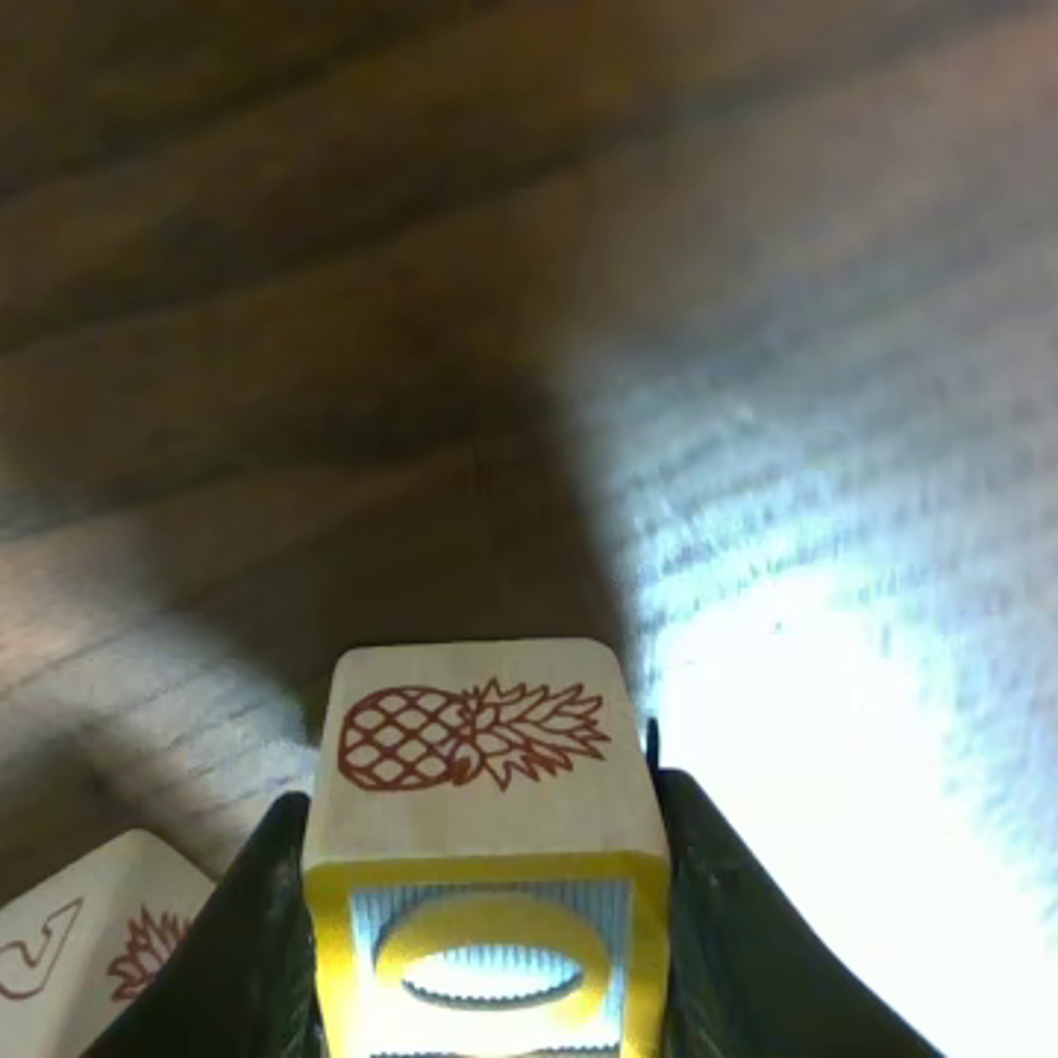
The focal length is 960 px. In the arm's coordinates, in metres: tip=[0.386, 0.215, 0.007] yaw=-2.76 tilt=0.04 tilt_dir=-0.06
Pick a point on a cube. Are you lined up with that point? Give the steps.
Cube: pixel (486, 865)
Where the gripper would land: (459, 875)
Error right in the image: about 0.003 m
Error up in the image: about 0.015 m
Image right, in the arm's axes = (cos(yaw), sin(yaw)) = (cos(-2.76), sin(-2.76)) = (-0.928, -0.372)
Image up, in the arm's axes = (-sin(yaw), cos(yaw)) = (0.372, -0.928)
Move = error right * image right + error up * image up = 0.003 * (-0.928, -0.372) + 0.015 * (0.372, -0.928) = (0.003, -0.015) m
Target = tip + move = (0.386, 0.215) + (0.003, -0.015) = (0.389, 0.200) m
Distance to move = sqrt(0.003^2 + (-0.015)^2) = 0.015 m
Lined up (within 0.02 m)? 0.015 < 0.02, so yes
